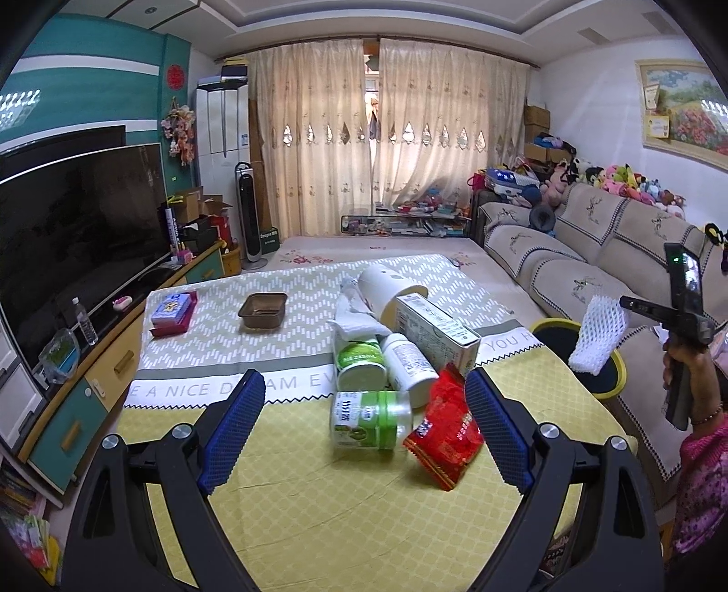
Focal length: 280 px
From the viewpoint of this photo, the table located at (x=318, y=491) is 20 centimetres away.
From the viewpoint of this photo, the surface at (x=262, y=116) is 233 centimetres away.
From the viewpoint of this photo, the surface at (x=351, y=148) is 263 centimetres away.
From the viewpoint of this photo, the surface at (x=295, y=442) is 24 centimetres away.
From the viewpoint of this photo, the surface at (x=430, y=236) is 257 centimetres away.
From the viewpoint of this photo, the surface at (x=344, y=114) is 242 centimetres away.
